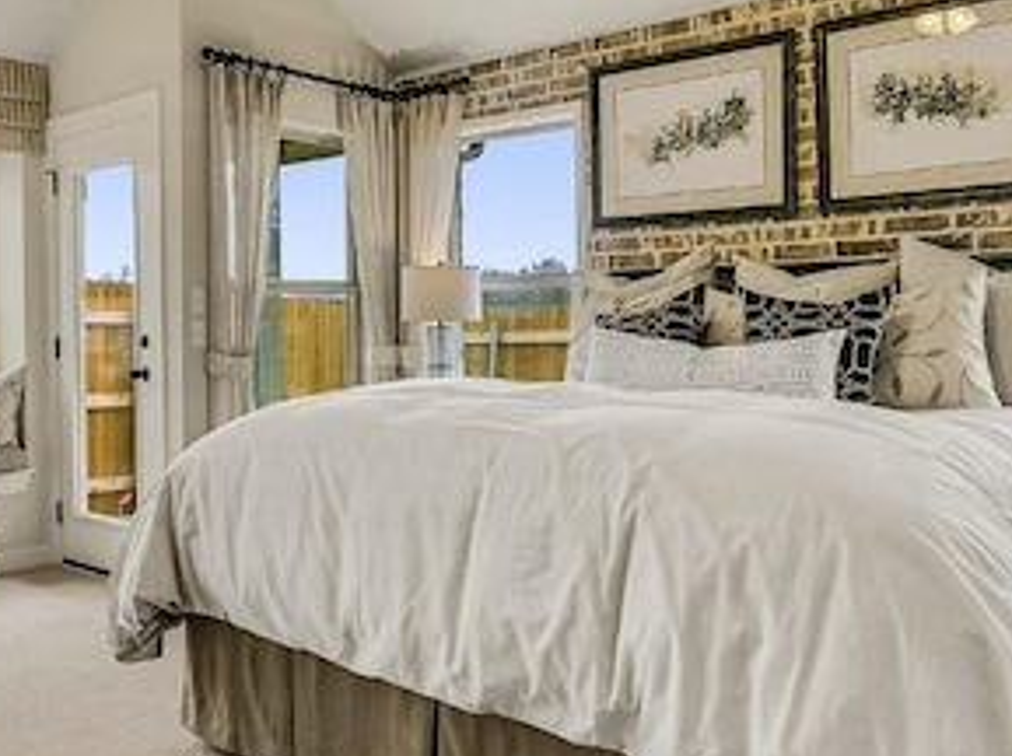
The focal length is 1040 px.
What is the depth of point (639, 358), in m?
3.34
